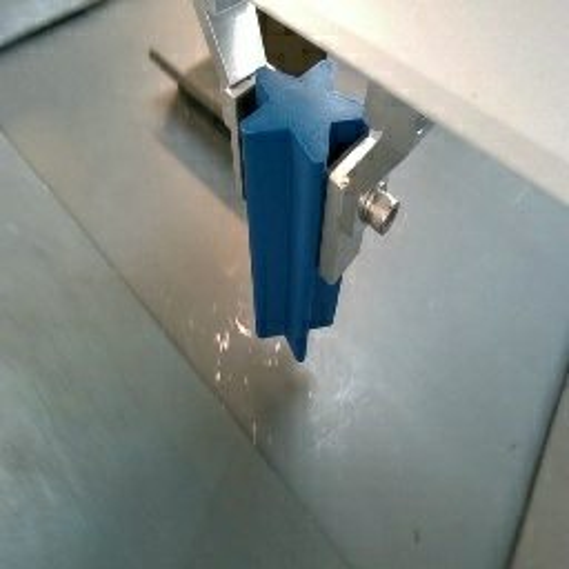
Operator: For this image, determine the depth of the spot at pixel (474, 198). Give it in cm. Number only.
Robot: 29.6
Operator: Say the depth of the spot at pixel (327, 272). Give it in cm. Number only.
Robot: 12.7
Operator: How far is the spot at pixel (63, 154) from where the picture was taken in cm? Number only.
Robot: 29.6
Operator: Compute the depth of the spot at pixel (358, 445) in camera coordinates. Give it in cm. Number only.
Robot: 20.4
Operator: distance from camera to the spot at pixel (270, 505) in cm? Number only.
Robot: 16.7
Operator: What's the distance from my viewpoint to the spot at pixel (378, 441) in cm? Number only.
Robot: 20.5
